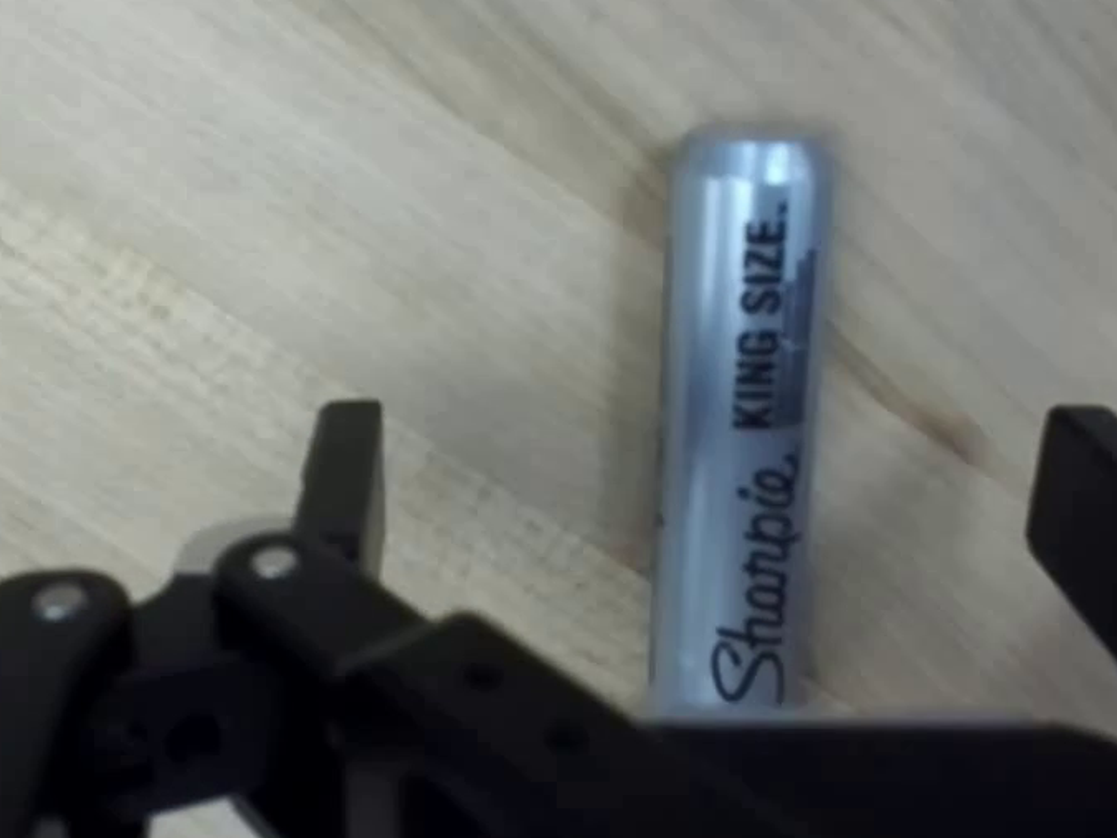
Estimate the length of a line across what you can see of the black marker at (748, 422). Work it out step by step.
Real size ≈ 2.0 cm
Endpoints: (663, 419), (814, 426)
Apparent size = sqrt((814 - 663)^2 + (426 - 419)^2) = 151 px
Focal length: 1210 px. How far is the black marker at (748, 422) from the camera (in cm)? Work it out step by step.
Depth = focal length * real size / apparent size = 1210 * 2.0 / 151 = 16.0 cm
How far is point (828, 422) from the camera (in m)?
0.178
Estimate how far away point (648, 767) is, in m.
0.082
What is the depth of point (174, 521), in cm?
18.3
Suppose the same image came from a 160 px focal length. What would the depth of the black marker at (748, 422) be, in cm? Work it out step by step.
Depth = focal length * real size / apparent size = 160 * 2.0 / 151 = 2.1 cm
